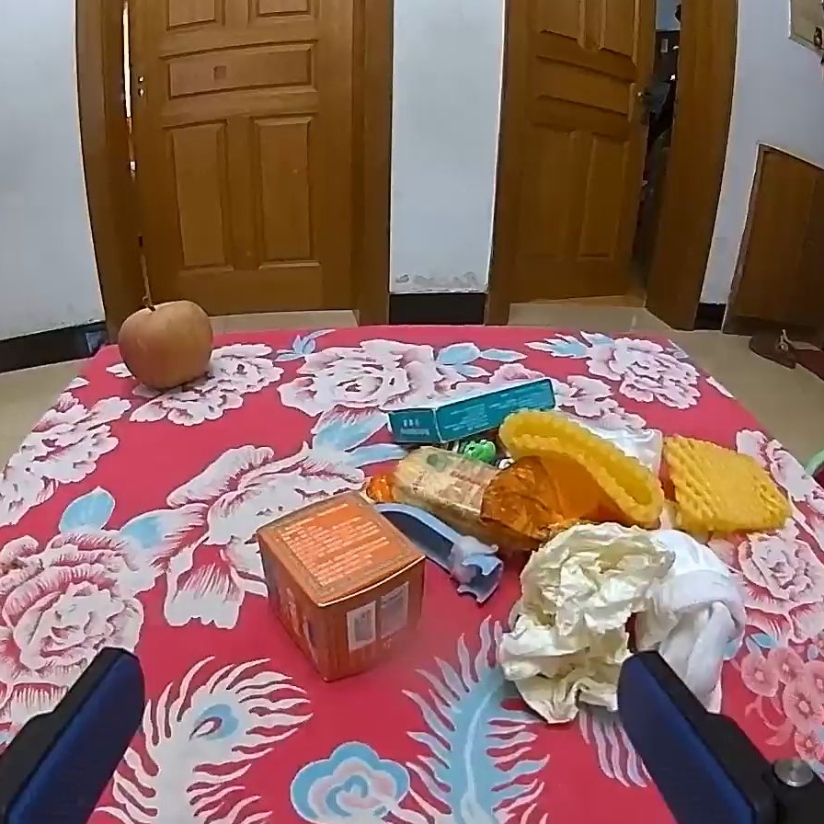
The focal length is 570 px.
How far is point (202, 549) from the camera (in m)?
0.260
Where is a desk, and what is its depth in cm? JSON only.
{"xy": [246, 803], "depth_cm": 16.3}
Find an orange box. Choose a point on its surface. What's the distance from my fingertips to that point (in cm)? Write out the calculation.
Where the fingertips would meet: pixel (383, 638), depth ≈ 13.1 cm
Orange box: pixel (342, 587), depth ≈ 18.5 cm
Ahead = object depth - fingertip depth = 18.5 - 13.1 = 5.4 cm
Right of the fingertips ≈ -1.4 cm
Down from the fingertips ≈ -0.3 cm
Total distance = √(ahead² + right² + down²) = √(5.4² + (-1.4)² + (-0.3)²) = 5.6 cm
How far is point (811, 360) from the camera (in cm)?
200.1
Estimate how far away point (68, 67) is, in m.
1.162
